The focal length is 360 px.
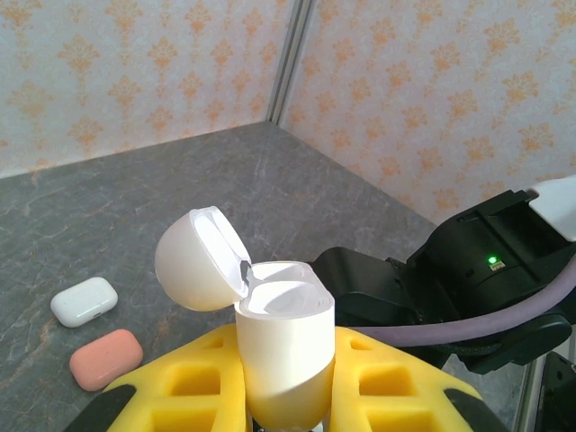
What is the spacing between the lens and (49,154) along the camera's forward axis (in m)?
0.565

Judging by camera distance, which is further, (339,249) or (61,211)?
(61,211)

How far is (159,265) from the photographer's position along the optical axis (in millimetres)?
70

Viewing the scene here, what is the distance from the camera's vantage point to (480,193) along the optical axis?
711mm

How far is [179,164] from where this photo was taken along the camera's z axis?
65.3 centimetres

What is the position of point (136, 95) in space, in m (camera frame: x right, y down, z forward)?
(-0.263, -0.216, 0.627)

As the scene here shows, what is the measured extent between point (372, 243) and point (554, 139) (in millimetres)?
363

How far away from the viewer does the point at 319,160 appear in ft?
2.680

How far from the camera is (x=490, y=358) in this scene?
7.47 inches

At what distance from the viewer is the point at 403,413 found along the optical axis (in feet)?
0.183

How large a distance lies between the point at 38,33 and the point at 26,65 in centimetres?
4.5

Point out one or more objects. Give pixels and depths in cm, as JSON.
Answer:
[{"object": "open-lidded white case", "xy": [283, 352], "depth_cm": 6.6}]

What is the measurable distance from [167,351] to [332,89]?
686 mm

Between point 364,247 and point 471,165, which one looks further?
point 471,165

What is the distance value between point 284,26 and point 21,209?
65.6 centimetres

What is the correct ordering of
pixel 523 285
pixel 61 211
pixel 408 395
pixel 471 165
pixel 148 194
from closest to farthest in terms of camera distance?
pixel 408 395 < pixel 523 285 < pixel 61 211 < pixel 148 194 < pixel 471 165

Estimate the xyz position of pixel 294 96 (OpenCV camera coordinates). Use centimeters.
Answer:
(2.9, -30.9, 91.1)

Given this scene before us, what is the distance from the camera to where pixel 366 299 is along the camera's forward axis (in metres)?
0.183
